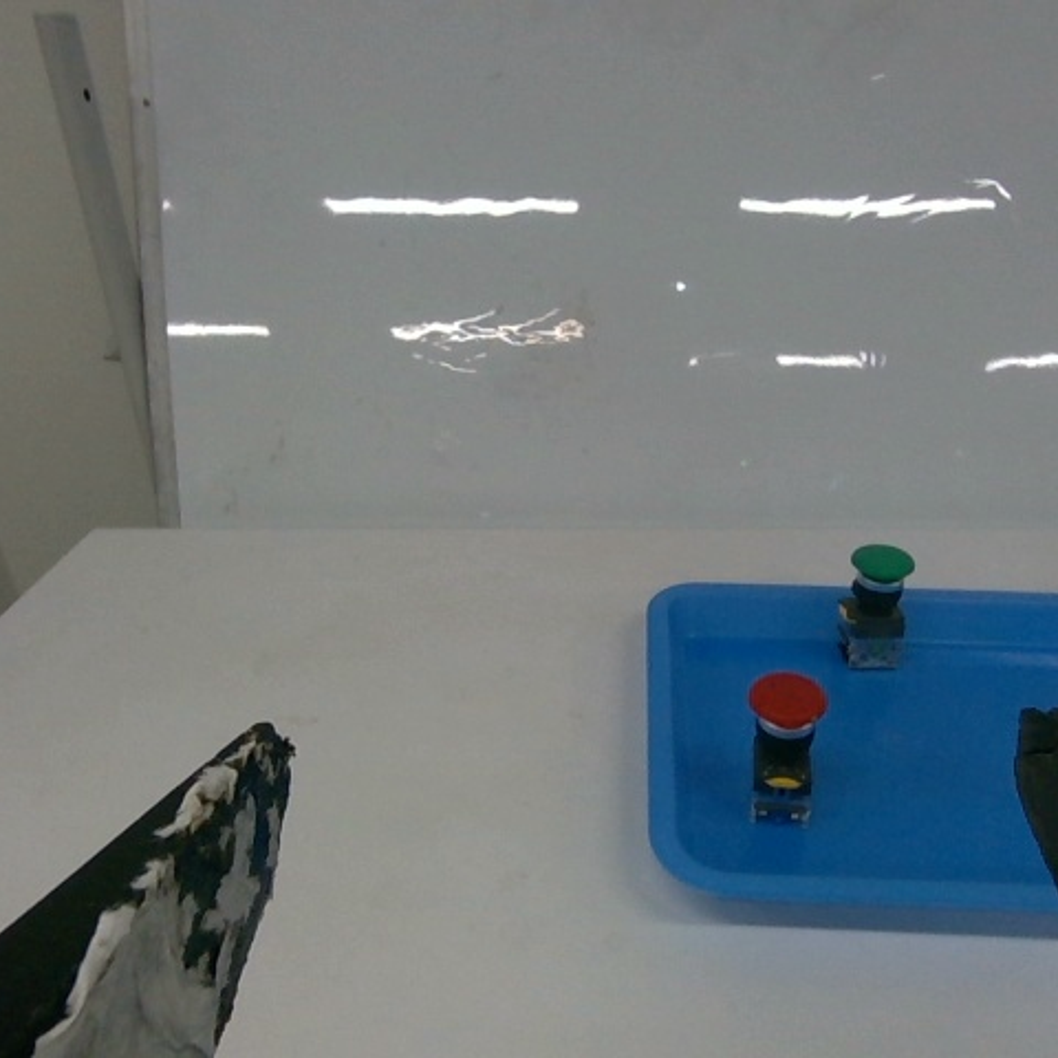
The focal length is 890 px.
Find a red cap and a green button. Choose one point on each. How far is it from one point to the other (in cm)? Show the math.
Red cap: pixel (787, 699), depth: about 42.5 cm
Green button: pixel (884, 563), depth: about 54.0 cm
Gap in the image plane: about 10.5 cm
Depth gap = 54.0 - 42.5 = 11.5 cm
Distance = sqrt(gap in the image plane^2 + depth gap^2) = sqrt(10.5^2 + 11.5^2) = 15.6 cm
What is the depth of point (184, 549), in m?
0.719
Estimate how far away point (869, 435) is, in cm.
75.7
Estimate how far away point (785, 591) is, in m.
0.595
